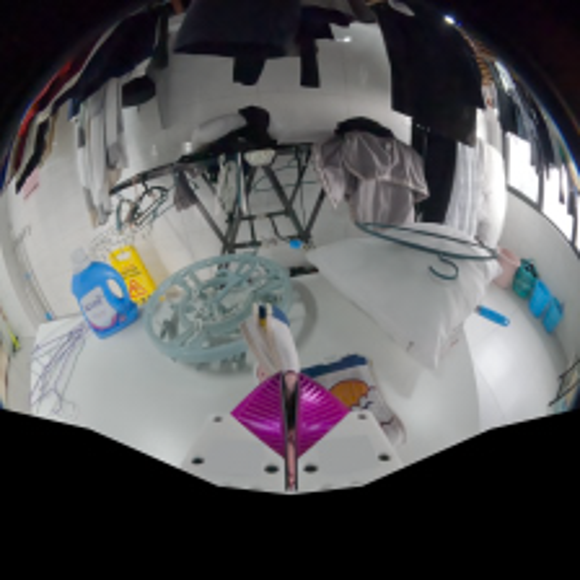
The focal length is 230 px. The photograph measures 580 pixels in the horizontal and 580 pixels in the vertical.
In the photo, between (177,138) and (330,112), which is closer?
(177,138)

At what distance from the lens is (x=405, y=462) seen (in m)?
0.212

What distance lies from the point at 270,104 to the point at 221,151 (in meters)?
0.624

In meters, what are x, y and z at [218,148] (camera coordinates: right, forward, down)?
(-0.328, 0.855, -0.642)

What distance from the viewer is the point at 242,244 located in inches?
43.40

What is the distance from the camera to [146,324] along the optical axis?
0.370 meters

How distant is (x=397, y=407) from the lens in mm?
289

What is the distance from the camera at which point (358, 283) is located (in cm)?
39.9

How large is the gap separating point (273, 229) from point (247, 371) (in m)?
1.110

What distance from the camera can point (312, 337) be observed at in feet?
1.389

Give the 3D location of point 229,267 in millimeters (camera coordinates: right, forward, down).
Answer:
(-149, 539, -52)

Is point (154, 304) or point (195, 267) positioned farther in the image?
point (195, 267)

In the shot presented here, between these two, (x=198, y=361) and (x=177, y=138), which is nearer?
(x=198, y=361)

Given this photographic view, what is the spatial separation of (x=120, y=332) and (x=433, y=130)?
4.733 ft

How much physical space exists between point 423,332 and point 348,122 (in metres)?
1.175

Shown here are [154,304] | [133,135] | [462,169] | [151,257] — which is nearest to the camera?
[154,304]

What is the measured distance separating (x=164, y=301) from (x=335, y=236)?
1.513m

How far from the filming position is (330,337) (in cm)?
42.1

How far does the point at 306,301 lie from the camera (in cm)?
51.2

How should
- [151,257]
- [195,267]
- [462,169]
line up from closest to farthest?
1. [195,267]
2. [462,169]
3. [151,257]

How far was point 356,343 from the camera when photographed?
1.329 ft

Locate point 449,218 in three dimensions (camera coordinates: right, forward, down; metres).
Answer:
(1.005, 1.119, -0.445)

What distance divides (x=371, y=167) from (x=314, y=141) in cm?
69.9
